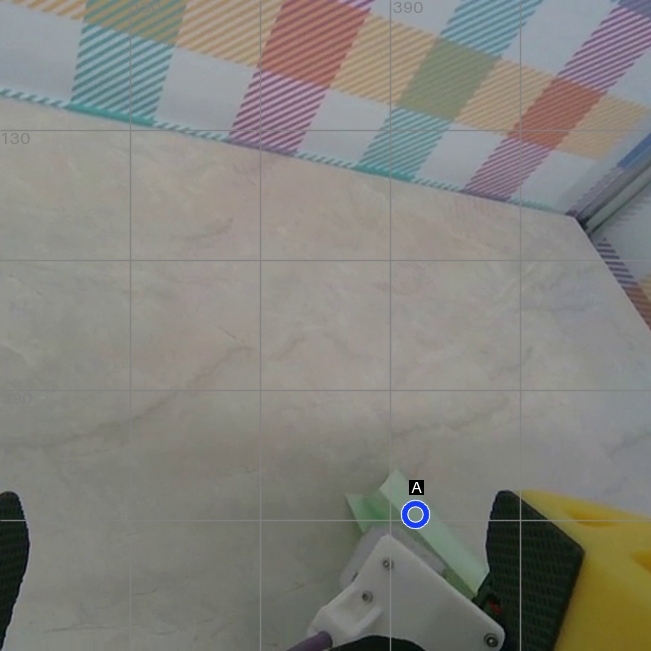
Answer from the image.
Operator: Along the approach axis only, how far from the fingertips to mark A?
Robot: 24 centimetres
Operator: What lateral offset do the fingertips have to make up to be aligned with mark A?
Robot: 12 centimetres right
